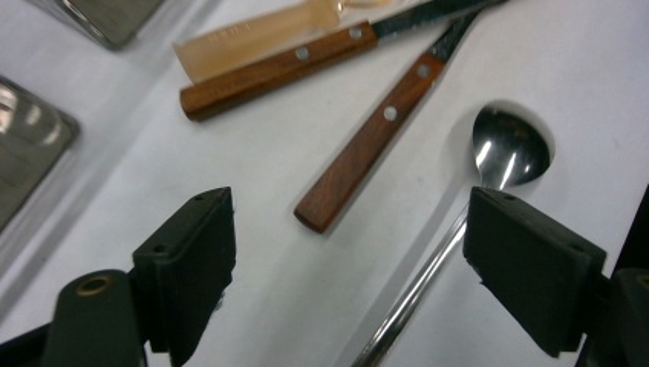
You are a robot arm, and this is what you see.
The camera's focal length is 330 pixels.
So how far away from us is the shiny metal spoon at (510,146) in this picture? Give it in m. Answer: Its depth is about 0.142 m.
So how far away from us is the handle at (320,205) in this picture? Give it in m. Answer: Its depth is about 0.140 m.
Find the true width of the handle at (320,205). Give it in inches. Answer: Around 0.6 in, I'd say.
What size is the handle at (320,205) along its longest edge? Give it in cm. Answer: 9.6 cm, roughly.
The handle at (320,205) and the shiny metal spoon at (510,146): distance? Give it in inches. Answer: Looks like 3.4 in.
